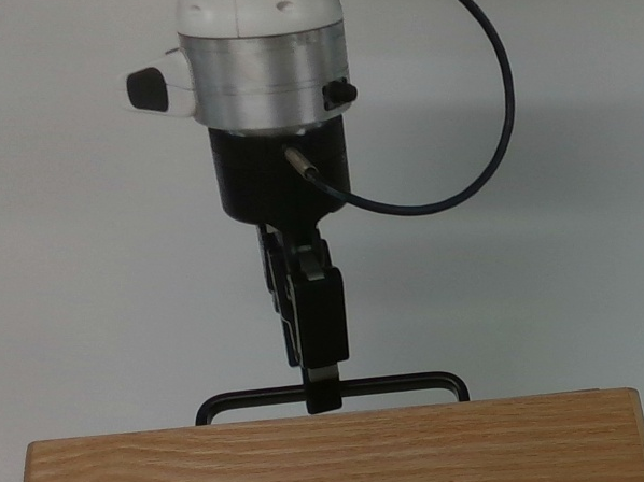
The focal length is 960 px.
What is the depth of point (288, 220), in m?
0.529
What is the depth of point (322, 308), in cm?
53.1
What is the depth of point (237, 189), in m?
0.527
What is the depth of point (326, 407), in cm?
57.7
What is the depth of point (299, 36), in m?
0.486
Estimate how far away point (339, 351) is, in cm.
54.2
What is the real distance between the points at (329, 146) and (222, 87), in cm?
6.5
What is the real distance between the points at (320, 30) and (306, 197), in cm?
8.9
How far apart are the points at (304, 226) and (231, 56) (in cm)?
9.9
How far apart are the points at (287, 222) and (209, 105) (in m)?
0.073
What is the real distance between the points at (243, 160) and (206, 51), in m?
0.060
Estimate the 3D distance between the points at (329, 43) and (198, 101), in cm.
7.6
